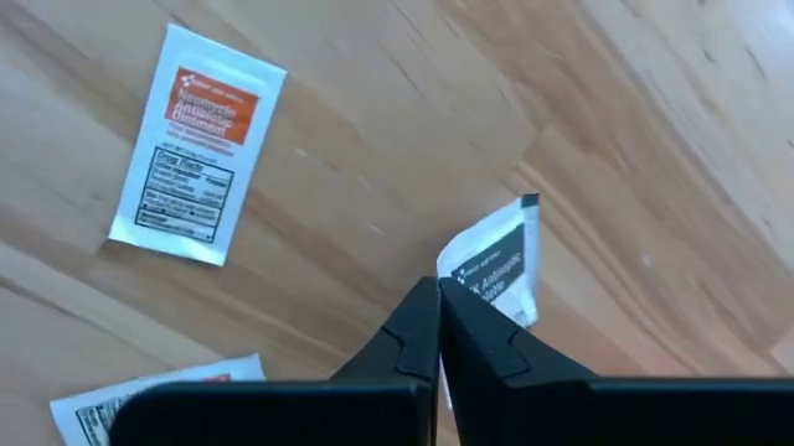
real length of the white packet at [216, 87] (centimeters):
6.7
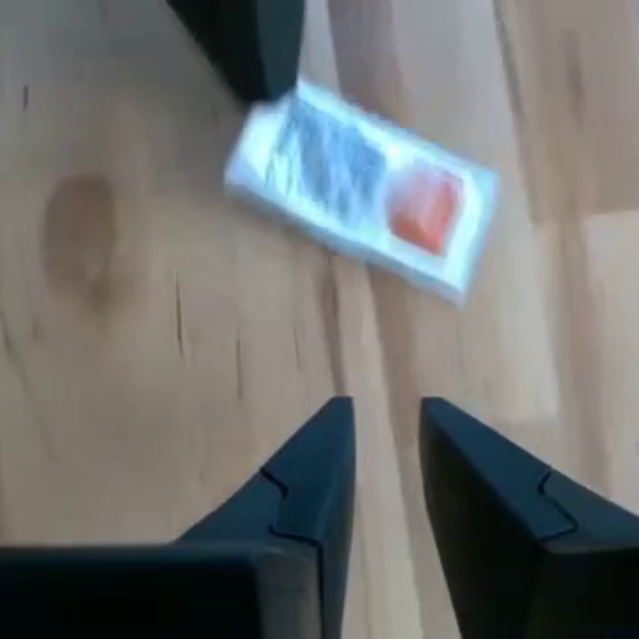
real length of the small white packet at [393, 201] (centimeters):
6.4
